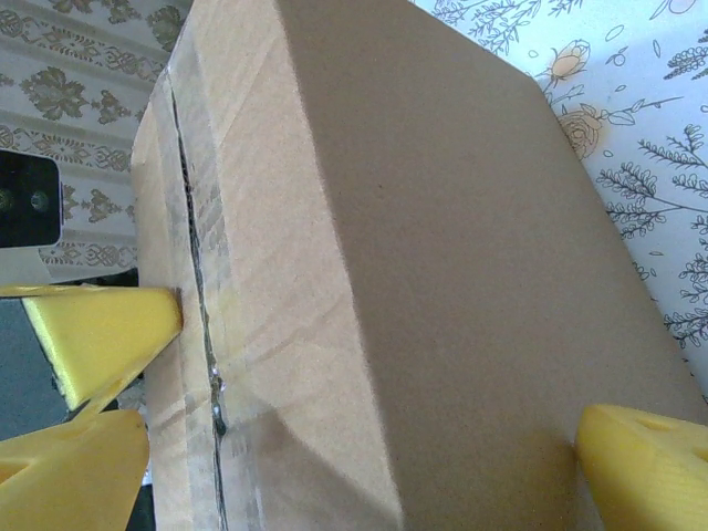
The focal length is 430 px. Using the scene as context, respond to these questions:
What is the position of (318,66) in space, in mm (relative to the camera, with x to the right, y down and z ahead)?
(-9, -45, 98)

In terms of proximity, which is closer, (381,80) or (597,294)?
(381,80)

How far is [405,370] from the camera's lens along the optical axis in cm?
7.6

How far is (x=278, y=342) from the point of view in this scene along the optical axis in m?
0.09

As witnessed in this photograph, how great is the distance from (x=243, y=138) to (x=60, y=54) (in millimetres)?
645

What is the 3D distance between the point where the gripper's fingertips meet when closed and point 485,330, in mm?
34

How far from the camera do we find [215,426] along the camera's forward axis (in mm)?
116

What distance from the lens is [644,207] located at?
18.7 centimetres

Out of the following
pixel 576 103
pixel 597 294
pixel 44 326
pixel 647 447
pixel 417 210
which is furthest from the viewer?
pixel 576 103

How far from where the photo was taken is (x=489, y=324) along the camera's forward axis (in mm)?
97

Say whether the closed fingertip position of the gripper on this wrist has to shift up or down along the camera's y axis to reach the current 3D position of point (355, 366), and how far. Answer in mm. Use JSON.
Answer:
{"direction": "up", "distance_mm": 18}

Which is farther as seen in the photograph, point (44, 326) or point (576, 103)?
point (576, 103)

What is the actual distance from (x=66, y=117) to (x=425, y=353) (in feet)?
2.25

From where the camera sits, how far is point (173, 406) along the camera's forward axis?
142 millimetres

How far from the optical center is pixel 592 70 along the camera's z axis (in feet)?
0.68

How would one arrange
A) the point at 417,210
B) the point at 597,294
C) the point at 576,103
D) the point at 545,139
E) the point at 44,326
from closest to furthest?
the point at 417,210 < the point at 44,326 < the point at 597,294 < the point at 545,139 < the point at 576,103

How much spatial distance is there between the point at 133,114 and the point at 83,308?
0.62 m

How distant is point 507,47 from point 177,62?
7.13 inches

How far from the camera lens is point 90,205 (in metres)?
0.61

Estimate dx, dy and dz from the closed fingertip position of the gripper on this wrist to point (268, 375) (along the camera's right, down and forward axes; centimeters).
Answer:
(-2.1, -1.1, 0.2)

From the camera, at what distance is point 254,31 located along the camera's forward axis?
0.348 feet

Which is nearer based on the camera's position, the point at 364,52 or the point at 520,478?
the point at 520,478

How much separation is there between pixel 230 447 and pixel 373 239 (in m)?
0.07

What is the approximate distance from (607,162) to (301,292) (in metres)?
0.18

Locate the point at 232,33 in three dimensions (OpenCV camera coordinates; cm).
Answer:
(-3.4, -6.3, 11.7)

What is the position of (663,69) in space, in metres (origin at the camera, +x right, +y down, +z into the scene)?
(0.133, -0.085, 0.185)

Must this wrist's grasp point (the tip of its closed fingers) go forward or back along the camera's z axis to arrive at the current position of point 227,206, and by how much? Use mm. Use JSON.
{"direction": "forward", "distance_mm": 22}
